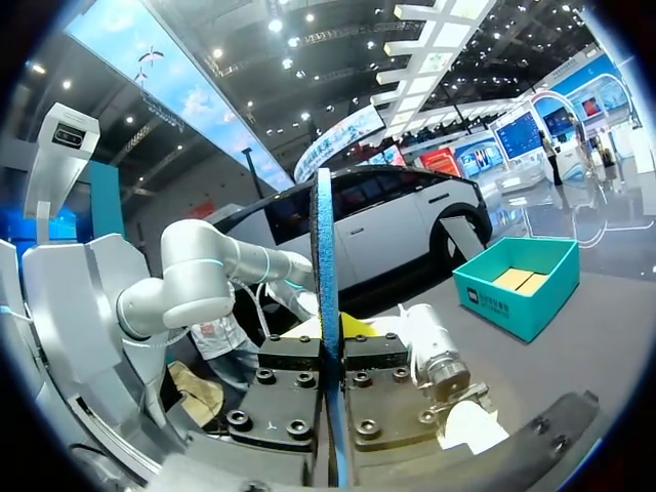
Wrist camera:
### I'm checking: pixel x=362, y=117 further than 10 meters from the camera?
No.

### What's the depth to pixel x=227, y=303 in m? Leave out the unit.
0.34

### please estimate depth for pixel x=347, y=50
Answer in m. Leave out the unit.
4.23

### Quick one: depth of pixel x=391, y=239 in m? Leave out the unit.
2.63

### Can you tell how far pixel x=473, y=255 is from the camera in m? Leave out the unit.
0.80

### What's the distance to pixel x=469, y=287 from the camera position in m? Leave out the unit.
0.57

